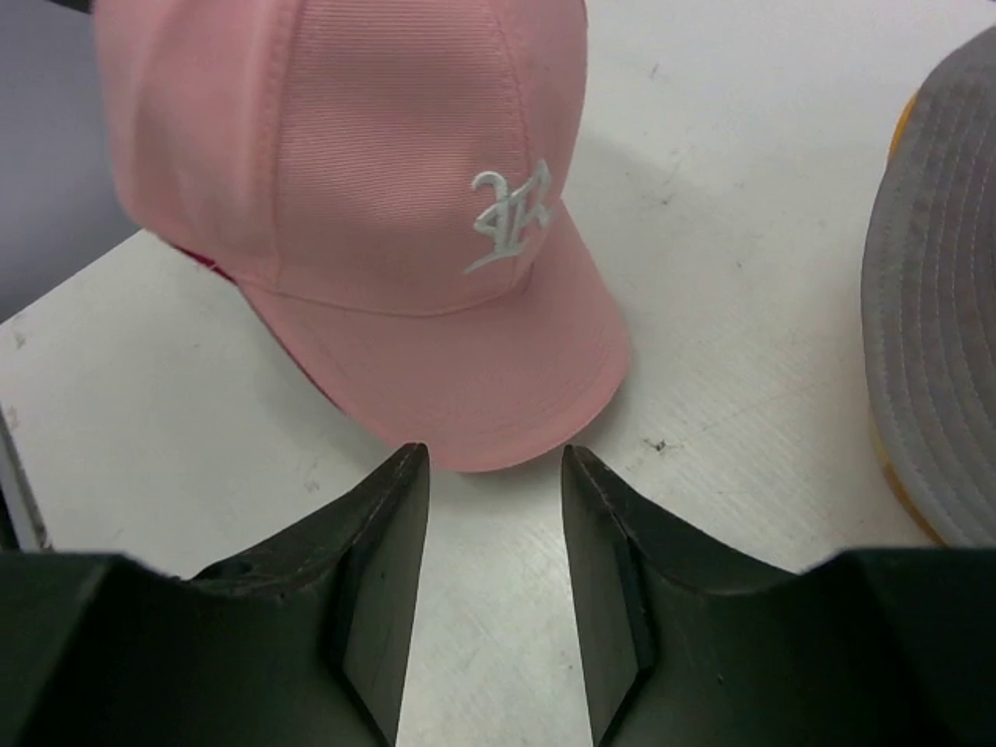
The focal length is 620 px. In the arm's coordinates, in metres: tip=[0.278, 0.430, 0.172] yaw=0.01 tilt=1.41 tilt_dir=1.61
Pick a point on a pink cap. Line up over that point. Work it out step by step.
Pink cap: at (361, 156)
Where the gripper would land: (556, 587)
Gap right in the picture: about -0.033 m
Gap up in the picture: about 0.087 m
Picture right, in the arm's axes = (cos(yaw), sin(yaw)) = (cos(0.01), sin(0.01)) = (1.000, 0.010)
Picture up, in the arm's axes = (-sin(yaw), cos(yaw)) = (-0.010, 1.000)
Move = gap right * picture right + gap up * picture up = -0.033 * (1.000, 0.010) + 0.087 * (-0.010, 1.000) = (-0.034, 0.087) m
Target = tip + move = (0.278, 0.430) + (-0.034, 0.087) = (0.244, 0.517) m
Distance to move = sqrt((-0.034)^2 + 0.087^2) = 0.093 m
Lined up already (within 0.02 m)? 0.093 >= 0.02, so no
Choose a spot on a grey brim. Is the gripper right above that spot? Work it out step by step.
Grey brim: at (928, 279)
Where the gripper would land: (556, 587)
Gap right in the picture: about 0.144 m
Gap up in the picture: about 0.073 m
Picture right, in the arm's axes = (cos(yaw), sin(yaw)) = (cos(0.01), sin(0.01)) = (1.000, 0.010)
Picture up, in the arm's axes = (-sin(yaw), cos(yaw)) = (-0.010, 1.000)
Move = gap right * picture right + gap up * picture up = 0.144 * (1.000, 0.010) + 0.073 * (-0.010, 1.000) = (0.143, 0.074) m
Target = tip + move = (0.278, 0.430) + (0.143, 0.074) = (0.421, 0.504) m
Distance to move = sqrt(0.143^2 + 0.074^2) = 0.161 m
Lined up (within 0.02 m)? 0.161 >= 0.02, so no
